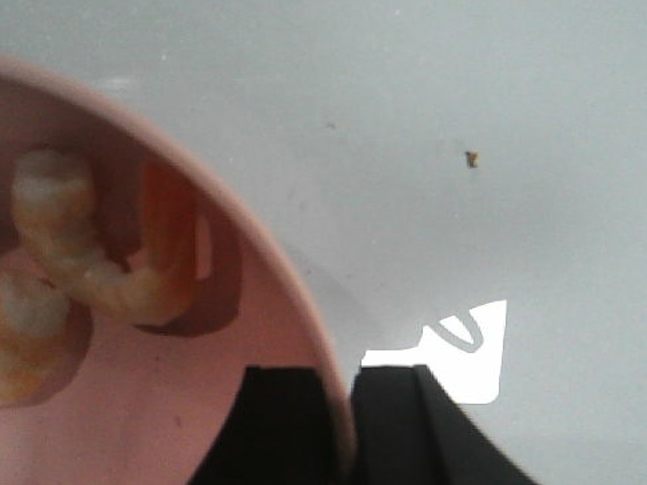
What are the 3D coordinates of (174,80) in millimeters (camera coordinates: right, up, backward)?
(-34, 37, -150)

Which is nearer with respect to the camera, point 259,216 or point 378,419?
point 378,419

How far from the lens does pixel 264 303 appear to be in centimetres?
15.4

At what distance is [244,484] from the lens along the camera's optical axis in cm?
7.8

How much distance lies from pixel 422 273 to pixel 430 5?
0.06 m

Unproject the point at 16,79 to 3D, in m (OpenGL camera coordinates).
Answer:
(-0.063, 0.034, -0.137)

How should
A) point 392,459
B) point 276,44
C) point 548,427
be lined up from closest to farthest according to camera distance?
point 392,459 < point 276,44 < point 548,427

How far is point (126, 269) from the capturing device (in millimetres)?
149

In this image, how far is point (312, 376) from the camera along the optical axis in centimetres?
10.3

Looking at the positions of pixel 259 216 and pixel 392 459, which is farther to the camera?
pixel 259 216

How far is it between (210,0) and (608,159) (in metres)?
0.10

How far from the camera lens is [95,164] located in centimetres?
14.2

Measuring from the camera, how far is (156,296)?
145 millimetres

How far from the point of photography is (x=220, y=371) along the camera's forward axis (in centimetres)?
15.7

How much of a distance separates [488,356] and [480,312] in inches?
0.46

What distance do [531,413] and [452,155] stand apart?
0.230ft

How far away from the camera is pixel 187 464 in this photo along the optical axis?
157 mm

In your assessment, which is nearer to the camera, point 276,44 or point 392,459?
point 392,459

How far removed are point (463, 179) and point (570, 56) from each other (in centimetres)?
3.7

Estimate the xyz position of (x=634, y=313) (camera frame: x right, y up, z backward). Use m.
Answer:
(0.078, -0.018, -0.166)

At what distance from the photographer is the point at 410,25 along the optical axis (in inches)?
6.00

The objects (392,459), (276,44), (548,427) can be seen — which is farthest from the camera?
(548,427)
